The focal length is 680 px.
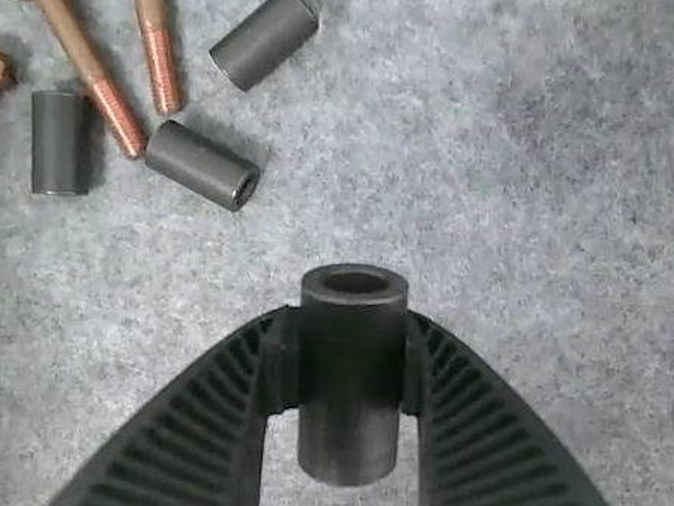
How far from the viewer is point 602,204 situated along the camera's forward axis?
0.216 metres

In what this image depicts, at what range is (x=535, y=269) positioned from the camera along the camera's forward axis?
0.726 ft

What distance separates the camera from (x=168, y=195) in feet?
0.780

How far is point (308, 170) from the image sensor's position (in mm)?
230

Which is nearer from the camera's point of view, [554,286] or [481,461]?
[481,461]

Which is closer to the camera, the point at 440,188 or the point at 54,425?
the point at 440,188

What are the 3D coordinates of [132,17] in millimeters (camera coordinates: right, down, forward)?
(-70, -81, 233)

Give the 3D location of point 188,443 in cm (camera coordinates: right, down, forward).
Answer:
(-2.0, 2.6, 9.6)

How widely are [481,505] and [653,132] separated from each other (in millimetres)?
166

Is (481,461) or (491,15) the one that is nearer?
(481,461)

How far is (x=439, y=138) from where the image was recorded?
0.729ft

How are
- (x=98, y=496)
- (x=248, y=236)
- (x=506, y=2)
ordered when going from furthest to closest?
(x=248, y=236) > (x=506, y=2) > (x=98, y=496)

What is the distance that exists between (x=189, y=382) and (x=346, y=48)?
0.484 ft

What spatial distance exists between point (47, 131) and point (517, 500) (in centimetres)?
19.6

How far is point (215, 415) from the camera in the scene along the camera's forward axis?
102mm

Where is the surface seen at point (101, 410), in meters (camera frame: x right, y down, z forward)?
(-0.083, 0.055, 0.250)

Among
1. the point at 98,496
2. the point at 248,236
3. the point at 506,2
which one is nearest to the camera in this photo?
the point at 98,496

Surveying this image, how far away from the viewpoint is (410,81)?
221 mm

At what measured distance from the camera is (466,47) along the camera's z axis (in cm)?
21.8

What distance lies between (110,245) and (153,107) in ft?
0.166

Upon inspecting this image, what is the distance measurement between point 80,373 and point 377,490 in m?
0.112

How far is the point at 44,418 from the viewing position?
0.830ft

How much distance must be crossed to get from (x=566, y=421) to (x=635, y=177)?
8.2 centimetres
